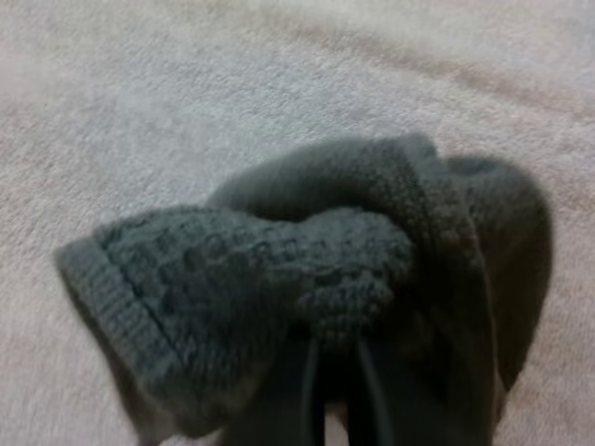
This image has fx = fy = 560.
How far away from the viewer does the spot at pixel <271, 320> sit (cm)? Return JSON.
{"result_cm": 11.4}

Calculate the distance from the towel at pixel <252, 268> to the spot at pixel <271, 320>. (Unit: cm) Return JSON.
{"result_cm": 1.1}

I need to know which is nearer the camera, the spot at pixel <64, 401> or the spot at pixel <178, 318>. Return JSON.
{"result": "spot at pixel <178, 318>"}

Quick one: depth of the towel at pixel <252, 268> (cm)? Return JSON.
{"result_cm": 11.7}

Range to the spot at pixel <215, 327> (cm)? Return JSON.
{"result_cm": 11.7}

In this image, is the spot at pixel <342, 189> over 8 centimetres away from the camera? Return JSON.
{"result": true}

